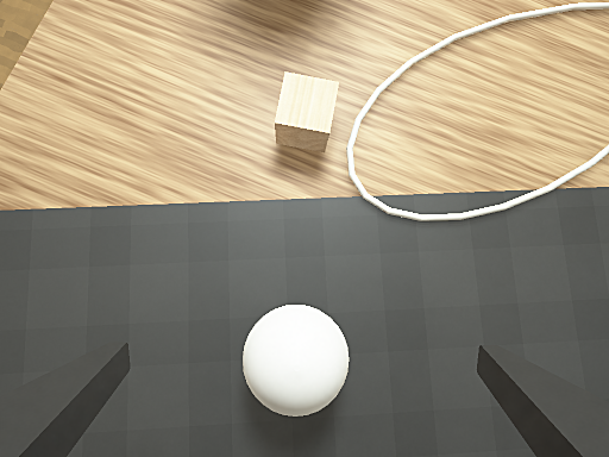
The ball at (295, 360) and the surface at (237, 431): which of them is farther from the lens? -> The surface at (237, 431)
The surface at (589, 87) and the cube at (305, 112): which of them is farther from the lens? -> The surface at (589, 87)
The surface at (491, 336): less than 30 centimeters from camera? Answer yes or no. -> Yes
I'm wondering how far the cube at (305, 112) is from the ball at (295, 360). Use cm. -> 11.3 centimeters
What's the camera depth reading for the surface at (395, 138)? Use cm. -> 21.9 centimeters
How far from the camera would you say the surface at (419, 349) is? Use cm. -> 20.1 centimeters
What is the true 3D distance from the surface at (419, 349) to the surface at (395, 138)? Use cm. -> 11.3 centimeters
